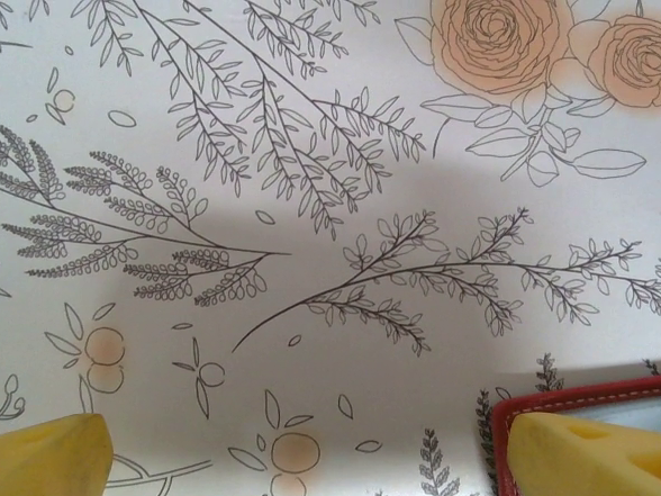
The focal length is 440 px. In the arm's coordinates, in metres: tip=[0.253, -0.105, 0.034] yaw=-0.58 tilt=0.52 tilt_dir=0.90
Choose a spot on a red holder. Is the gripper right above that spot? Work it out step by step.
Red holder: at (644, 388)
Going straight down, the gripper lands at: (320, 405)
Offset right in the image ≈ 0.088 m
Offset up in the image ≈ 0.003 m
Image right, in the arm's axes = (cos(yaw), sin(yaw)) = (cos(-0.58), sin(-0.58)) = (0.836, -0.548)
Image up, in the arm's axes = (-sin(yaw), cos(yaw)) = (0.548, 0.836)
Move = offset right × image right + offset up × image up = 0.088 × (0.836, -0.548) + 0.003 × (0.548, 0.836) = (0.075, -0.046) m
Goal = tip + move = (0.253, -0.105) + (0.075, -0.046) = (0.328, -0.151) m
Distance to move = √(0.075² + (-0.046)²) = 0.088 m
Lined up (within 0.02 m)? 0.088 ≥ 0.02, so no
